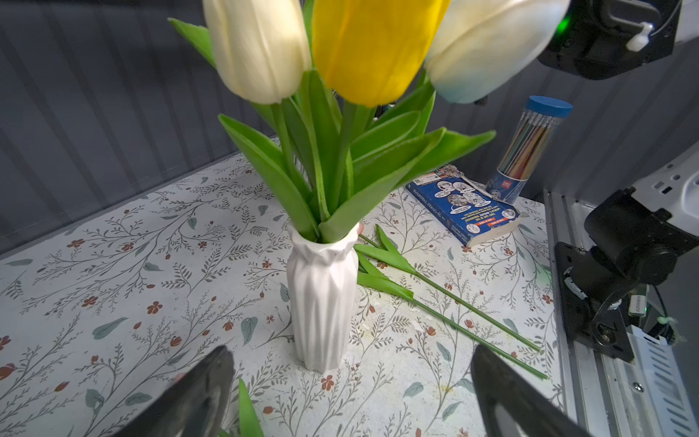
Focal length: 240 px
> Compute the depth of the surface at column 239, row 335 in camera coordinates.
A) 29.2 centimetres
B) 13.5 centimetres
A)
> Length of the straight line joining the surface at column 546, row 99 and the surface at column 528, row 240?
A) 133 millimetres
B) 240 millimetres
B)
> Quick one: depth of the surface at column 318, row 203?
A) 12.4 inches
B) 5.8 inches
B)
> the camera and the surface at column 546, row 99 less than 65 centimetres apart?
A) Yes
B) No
A)
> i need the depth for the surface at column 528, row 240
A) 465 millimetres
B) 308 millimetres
A)
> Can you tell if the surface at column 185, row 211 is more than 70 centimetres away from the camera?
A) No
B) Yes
A)
